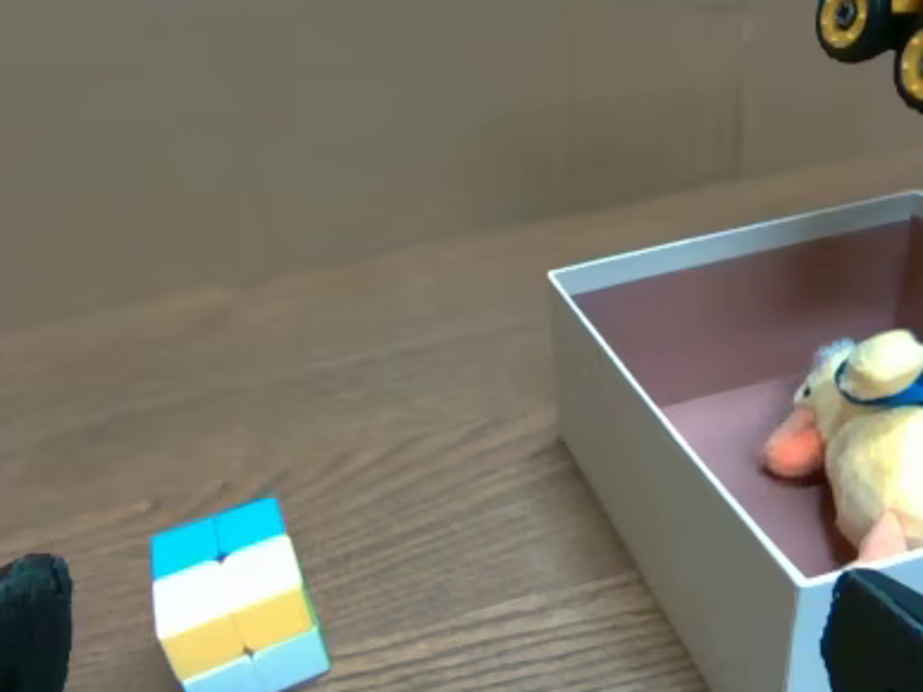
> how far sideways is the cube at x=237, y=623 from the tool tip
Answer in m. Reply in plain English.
The lateral shift required before the jaws line up with the cube at x=237, y=623 is 0.073 m to the left.
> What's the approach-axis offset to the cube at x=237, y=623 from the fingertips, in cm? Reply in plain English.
Along the gripper's pointing direction, the cube at x=237, y=623 lies ahead of the fingertips by 11.7 cm.
